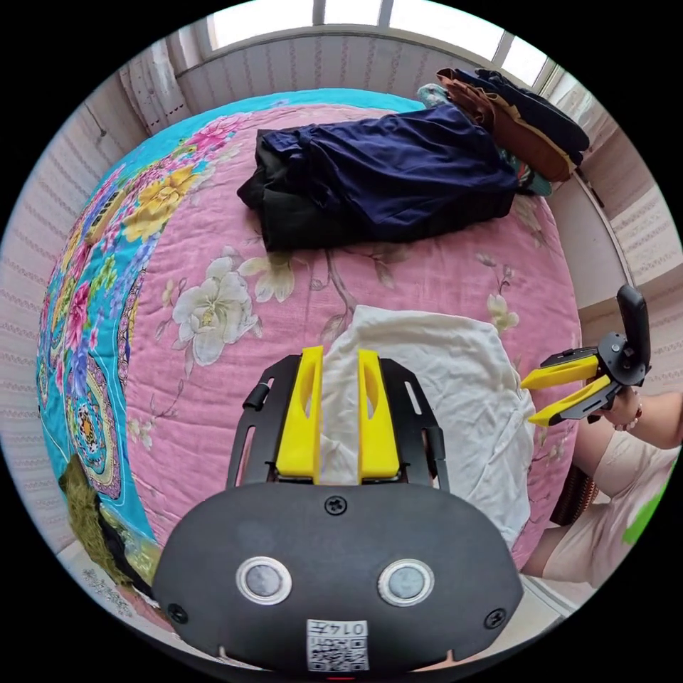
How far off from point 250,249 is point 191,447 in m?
0.319

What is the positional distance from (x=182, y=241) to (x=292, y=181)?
24.2cm

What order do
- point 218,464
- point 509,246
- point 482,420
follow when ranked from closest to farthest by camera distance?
point 218,464 < point 482,420 < point 509,246

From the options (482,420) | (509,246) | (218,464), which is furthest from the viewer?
(509,246)

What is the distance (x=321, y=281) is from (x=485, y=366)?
28.0 cm

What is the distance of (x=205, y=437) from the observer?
232 millimetres

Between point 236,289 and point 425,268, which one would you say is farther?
point 425,268

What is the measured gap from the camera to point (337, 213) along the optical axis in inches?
9.09

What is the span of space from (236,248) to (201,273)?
7.0 centimetres

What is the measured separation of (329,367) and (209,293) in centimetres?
21.3

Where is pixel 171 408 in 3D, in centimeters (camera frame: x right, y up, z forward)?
(-27.3, -9.7, 23.5)

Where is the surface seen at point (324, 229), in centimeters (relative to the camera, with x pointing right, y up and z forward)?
(-2.8, 15.9, 24.2)

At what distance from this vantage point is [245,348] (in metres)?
0.249

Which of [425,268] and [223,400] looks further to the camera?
[425,268]

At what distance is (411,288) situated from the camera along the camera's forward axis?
0.279m

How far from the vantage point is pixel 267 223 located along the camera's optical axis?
22.5cm

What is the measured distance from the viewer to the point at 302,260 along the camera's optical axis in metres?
0.267

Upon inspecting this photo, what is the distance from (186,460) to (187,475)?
29 mm

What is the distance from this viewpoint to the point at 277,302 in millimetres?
259

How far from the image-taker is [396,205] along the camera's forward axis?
0.238 m

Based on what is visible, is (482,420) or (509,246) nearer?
(482,420)

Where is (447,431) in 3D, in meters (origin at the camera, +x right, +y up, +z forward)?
(0.151, -0.124, 0.259)

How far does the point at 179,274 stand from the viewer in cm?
26.0
